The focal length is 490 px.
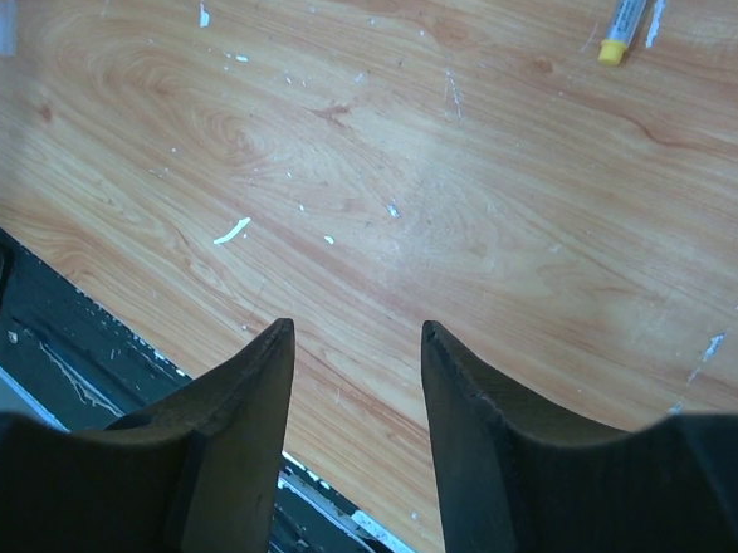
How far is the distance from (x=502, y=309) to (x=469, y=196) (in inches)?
2.31

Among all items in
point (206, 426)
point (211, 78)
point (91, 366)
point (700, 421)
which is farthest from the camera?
point (91, 366)

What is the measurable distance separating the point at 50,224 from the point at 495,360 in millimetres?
364

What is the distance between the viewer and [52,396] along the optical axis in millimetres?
408

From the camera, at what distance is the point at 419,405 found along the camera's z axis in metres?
0.27

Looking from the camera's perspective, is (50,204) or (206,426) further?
(50,204)

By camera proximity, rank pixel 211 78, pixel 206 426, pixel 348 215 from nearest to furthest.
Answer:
pixel 206 426, pixel 348 215, pixel 211 78

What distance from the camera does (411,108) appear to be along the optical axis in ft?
0.83

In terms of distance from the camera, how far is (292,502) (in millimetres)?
315

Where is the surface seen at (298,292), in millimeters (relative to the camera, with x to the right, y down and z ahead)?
(-42, 9, 295)

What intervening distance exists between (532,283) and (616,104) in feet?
0.29

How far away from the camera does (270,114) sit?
0.949 ft

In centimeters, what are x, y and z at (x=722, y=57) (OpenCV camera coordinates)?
(14.3, -8.9, 19.6)

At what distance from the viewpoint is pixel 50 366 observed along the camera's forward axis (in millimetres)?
404

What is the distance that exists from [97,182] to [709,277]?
388 mm

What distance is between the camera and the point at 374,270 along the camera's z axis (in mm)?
272

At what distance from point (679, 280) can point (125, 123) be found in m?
0.35

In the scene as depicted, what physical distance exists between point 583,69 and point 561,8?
0.099 feet

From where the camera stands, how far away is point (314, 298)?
0.953ft

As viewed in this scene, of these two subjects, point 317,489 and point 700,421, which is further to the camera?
point 317,489

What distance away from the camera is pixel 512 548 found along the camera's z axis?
0.07 m

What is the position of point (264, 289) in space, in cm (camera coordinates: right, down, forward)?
(-6.5, 0.8, 30.5)
